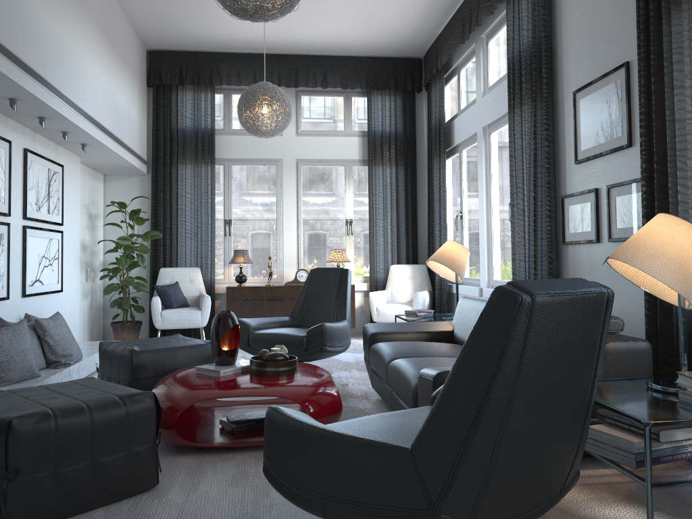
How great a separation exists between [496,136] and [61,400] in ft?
13.8

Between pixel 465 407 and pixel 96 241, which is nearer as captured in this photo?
pixel 465 407

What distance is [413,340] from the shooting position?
3912mm

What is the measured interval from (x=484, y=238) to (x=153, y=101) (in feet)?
13.2

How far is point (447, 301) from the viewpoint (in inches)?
249

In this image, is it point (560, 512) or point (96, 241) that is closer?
point (560, 512)

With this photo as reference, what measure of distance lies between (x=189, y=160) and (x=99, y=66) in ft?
6.40

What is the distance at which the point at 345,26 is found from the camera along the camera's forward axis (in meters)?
6.23

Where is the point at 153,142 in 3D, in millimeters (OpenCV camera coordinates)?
(-2177, -1056, 6780)

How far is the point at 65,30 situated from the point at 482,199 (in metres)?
3.65

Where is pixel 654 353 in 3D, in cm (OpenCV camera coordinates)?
(146, 56, 284)

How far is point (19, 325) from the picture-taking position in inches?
151

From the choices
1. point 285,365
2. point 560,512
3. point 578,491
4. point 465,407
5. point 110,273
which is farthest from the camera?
point 110,273

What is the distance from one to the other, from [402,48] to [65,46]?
3.88 meters

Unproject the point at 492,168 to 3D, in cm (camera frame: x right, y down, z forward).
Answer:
(132, -60, 539)

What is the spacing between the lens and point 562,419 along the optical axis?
1.43m

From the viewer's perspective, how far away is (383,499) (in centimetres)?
140

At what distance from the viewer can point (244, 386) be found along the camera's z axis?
2.78 metres

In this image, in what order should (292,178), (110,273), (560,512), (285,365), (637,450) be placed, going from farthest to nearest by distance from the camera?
1. (292,178)
2. (110,273)
3. (285,365)
4. (560,512)
5. (637,450)

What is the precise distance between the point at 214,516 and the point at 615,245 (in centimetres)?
255

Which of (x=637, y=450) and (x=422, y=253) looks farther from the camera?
(x=422, y=253)

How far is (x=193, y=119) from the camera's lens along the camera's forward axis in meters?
6.80

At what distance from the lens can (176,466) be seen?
255cm
